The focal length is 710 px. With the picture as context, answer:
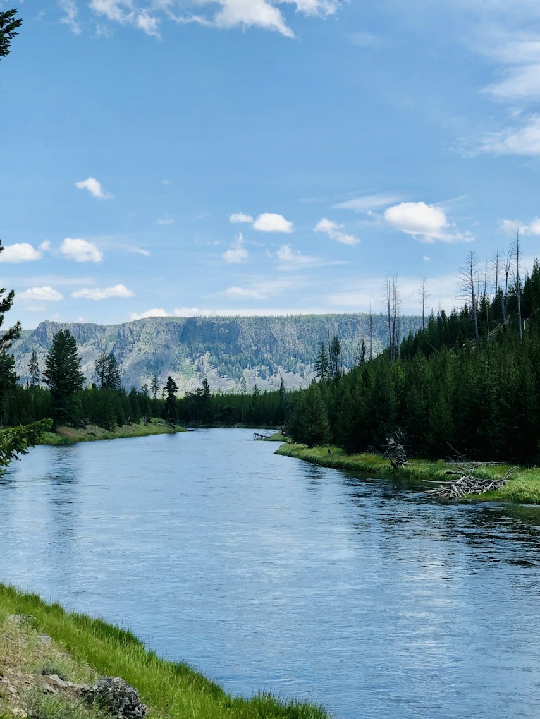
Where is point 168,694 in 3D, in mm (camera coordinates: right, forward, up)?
(-1746, 12354, -5765)

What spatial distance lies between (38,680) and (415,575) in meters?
17.9

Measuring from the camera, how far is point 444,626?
20359mm

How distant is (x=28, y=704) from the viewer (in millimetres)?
9469

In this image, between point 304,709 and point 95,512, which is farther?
point 95,512

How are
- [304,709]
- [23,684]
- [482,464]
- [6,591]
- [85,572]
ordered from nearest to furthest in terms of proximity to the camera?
[23,684], [304,709], [6,591], [85,572], [482,464]

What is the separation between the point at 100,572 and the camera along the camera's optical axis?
88.7ft

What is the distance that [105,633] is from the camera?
55.9ft

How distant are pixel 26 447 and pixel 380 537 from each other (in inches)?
816

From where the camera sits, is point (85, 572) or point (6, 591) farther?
point (85, 572)

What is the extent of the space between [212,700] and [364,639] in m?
7.10

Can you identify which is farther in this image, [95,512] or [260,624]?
[95,512]

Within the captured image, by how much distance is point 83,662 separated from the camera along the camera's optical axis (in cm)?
1378

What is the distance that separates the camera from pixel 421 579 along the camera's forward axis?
26.0 metres

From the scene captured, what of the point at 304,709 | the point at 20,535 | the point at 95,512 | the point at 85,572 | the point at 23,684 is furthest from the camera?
the point at 95,512

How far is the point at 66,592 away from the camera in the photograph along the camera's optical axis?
23.7 m

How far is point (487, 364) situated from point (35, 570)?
56709mm

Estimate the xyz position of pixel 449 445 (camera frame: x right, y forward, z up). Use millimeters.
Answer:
(17000, 67648, -8126)

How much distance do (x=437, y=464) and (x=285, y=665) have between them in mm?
51043

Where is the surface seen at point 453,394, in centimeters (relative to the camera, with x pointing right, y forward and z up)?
(1903, 7385, -364)

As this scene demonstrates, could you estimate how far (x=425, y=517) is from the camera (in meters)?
40.4

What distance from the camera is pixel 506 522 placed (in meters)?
38.7

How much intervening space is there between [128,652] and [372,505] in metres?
31.9
